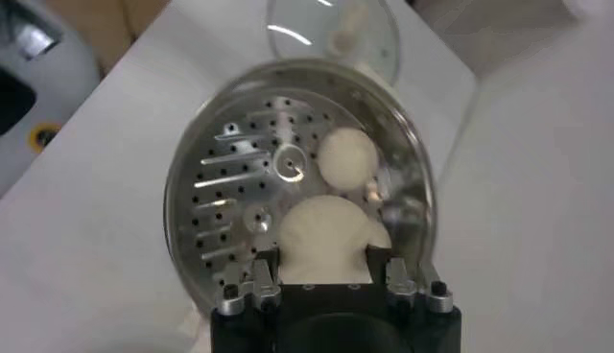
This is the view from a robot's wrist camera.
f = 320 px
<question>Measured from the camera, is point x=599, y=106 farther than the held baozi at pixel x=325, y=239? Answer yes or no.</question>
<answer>Yes.</answer>
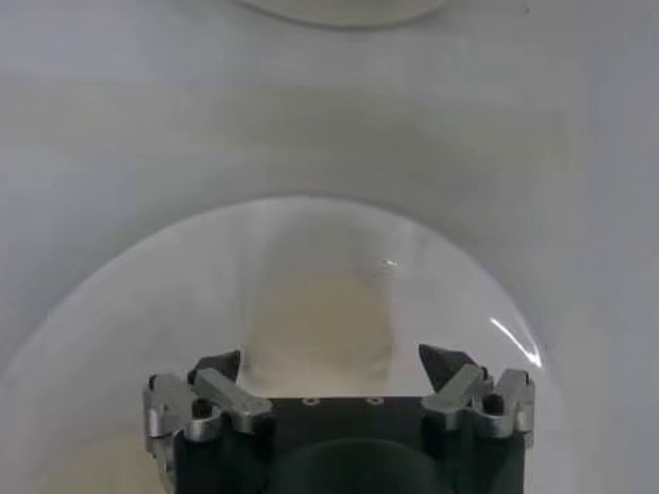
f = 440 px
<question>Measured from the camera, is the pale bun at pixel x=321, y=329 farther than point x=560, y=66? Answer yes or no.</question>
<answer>No.</answer>
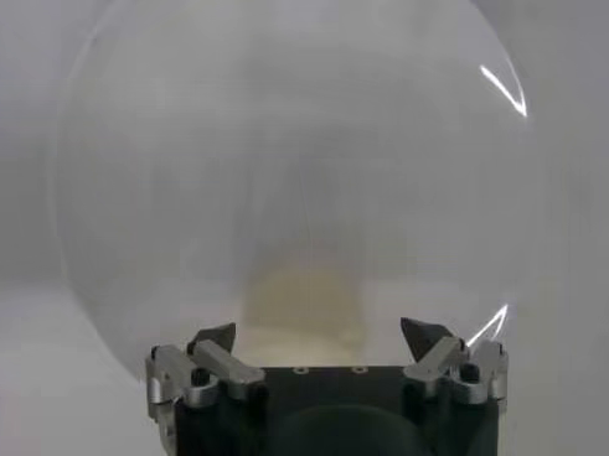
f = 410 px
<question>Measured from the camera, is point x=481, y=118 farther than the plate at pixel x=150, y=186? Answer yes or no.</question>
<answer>Yes.</answer>
